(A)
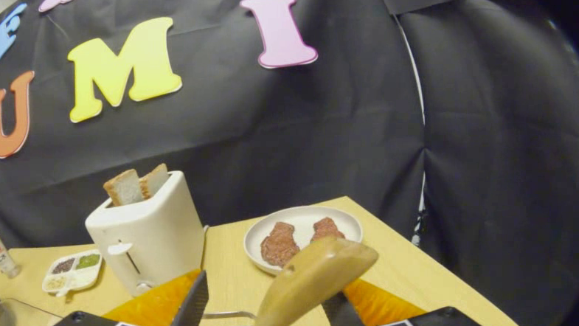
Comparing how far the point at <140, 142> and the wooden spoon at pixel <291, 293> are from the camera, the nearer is the wooden spoon at pixel <291, 293>.
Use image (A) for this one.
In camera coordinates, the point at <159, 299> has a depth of nine centimetres.
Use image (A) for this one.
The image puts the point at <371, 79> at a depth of sixty-six centimetres.
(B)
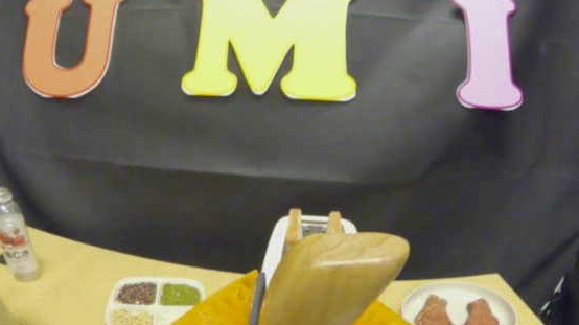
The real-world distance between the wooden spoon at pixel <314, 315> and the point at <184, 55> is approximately sixty-six centimetres.
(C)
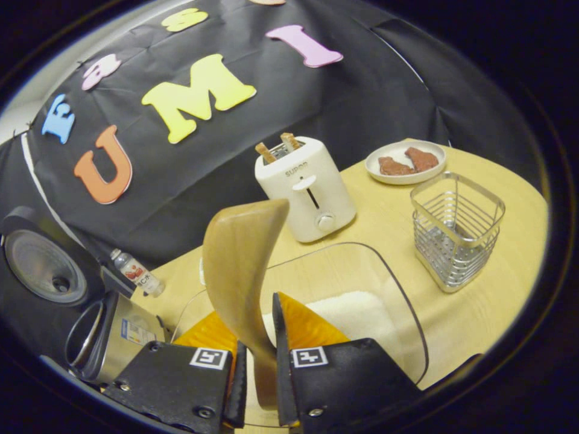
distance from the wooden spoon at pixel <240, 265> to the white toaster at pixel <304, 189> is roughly twenty-two centimetres
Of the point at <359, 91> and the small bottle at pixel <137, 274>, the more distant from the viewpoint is the point at <359, 91>.
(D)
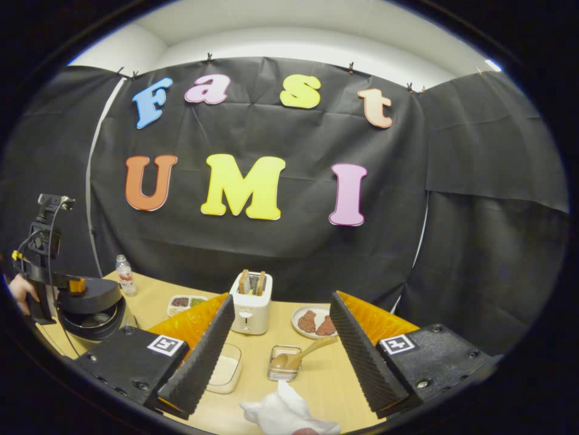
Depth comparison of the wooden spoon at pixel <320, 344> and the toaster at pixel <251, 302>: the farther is the toaster.
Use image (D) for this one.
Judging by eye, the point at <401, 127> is eighty-one centimetres from the camera.
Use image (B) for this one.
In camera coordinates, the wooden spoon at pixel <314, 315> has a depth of eight centimetres.
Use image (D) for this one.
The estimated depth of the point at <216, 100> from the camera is seventy-four centimetres.
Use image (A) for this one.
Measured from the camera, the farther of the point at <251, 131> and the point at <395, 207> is the point at <395, 207>.
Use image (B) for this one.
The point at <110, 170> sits sixty-seven centimetres from the camera.
